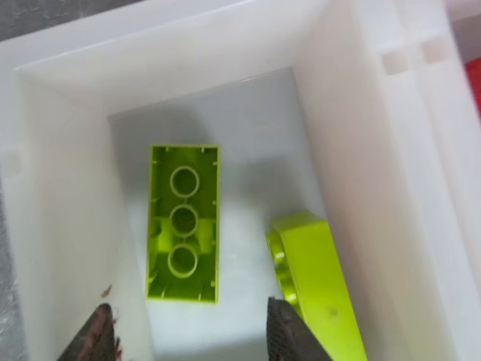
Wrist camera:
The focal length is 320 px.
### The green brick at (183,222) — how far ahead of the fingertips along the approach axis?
0.053 m

